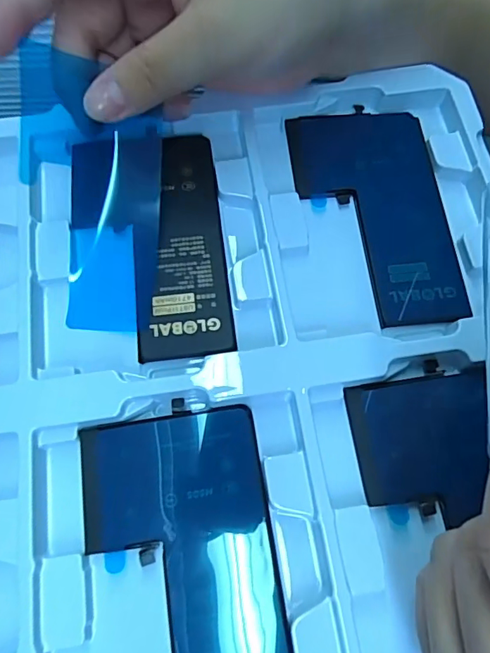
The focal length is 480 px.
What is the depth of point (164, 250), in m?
0.208
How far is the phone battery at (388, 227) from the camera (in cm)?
22.0
